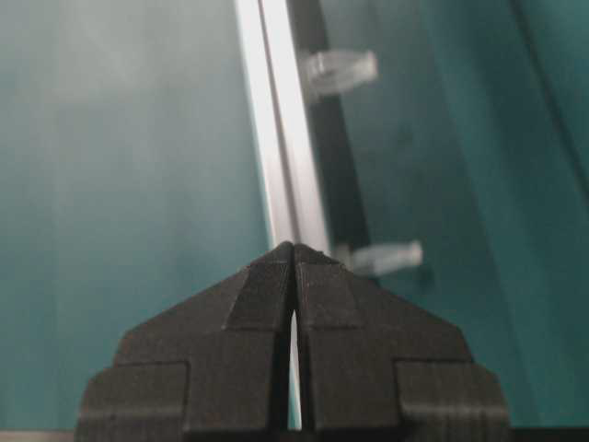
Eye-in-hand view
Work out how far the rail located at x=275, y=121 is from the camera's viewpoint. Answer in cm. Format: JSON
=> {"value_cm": 33.9}
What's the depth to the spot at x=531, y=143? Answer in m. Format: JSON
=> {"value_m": 0.359}
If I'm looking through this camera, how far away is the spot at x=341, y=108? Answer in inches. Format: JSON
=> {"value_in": 15.3}
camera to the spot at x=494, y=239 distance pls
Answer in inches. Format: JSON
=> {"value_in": 13.6}
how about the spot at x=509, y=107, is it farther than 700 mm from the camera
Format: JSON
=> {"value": false}
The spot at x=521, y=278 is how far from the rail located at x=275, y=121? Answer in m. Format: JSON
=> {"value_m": 0.164}
